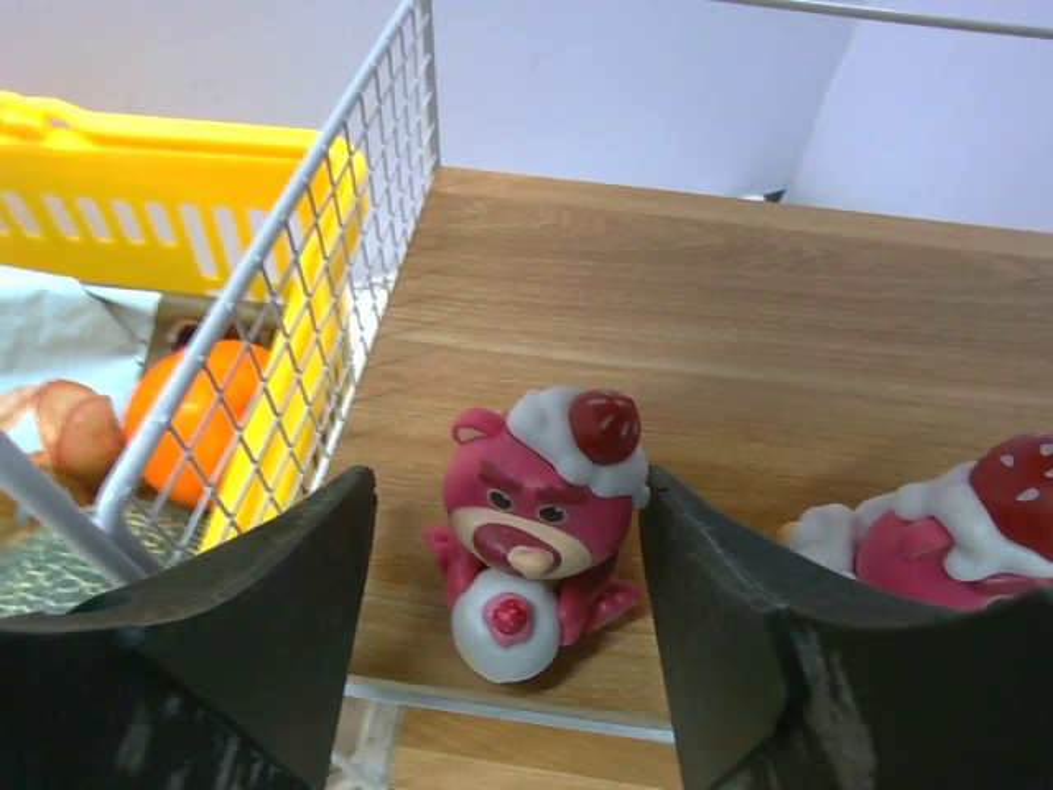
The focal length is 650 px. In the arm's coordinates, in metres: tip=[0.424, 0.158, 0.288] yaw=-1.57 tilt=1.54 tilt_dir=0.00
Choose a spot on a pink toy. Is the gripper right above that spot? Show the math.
Pink toy: pixel (547, 478)
Spot straight below the gripper: (516, 726)
Gap right in the picture ≈ 0.009 m
Gap up in the picture ≈ -0.020 m (measured in the arm's xy plane; from this camera angle, the point appears above the landing spot)
Picture right, in the arm's axes = (cos(yaw), sin(yaw)) = (cos(-1.57), sin(-1.57)) = (0.001, -1.000)
Picture up, in the arm's axes = (-sin(yaw), cos(yaw)) = (1.000, 0.001)
Move = gap right × picture right + gap up × picture up = 0.009 × (0.001, -1.000) + (-0.020) × (1.000, 0.001) = (-0.020, -0.009) m
Goal = tip + move = (0.424, 0.158) + (-0.020, -0.009) = (0.404, 0.149) m
Distance to move = √((-0.020)² + (-0.009)²) = 0.022 m
Lined up (within 0.02 m)? 0.022 ≥ 0.02, so no
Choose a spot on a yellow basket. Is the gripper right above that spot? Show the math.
Yellow basket: pixel (125, 201)
Spot straight below the gripper: (516, 726)
Gap right in the picture ≈ -0.175 m
Gap up in the picture ≈ 0.174 m
Picture right, in the arm's axes = (cos(yaw), sin(yaw)) = (cos(-1.57), sin(-1.57)) = (0.001, -1.000)
Picture up, in the arm's axes = (-sin(yaw), cos(yaw)) = (1.000, 0.001)
Move = gap right × picture right + gap up × picture up = -0.175 × (0.001, -1.000) + 0.174 × (1.000, 0.001) = (0.174, 0.175) m
Goal = tip + move = (0.424, 0.158) + (0.174, 0.175) = (0.598, 0.333) m
Distance to move = √(0.174² + 0.175²) = 0.247 m
Lined up (within 0.02 m)? 0.247 ≥ 0.02, so no
